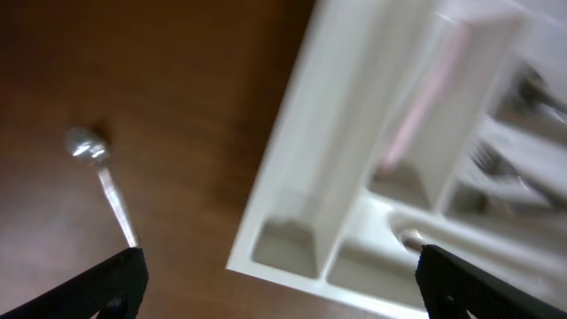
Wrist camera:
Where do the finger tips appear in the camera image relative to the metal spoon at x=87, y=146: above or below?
below
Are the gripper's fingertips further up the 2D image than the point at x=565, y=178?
no
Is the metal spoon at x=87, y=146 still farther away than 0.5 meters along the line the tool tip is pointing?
no
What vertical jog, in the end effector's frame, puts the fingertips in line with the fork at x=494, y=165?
down by 7.1 centimeters
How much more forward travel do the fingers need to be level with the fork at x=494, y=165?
21.1 centimeters
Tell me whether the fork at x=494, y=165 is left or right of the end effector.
right
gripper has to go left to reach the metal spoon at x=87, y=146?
yes
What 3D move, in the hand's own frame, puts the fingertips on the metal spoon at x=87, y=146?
left by 19.3 centimeters, then down by 3.9 centimeters, then forward by 18.6 centimeters
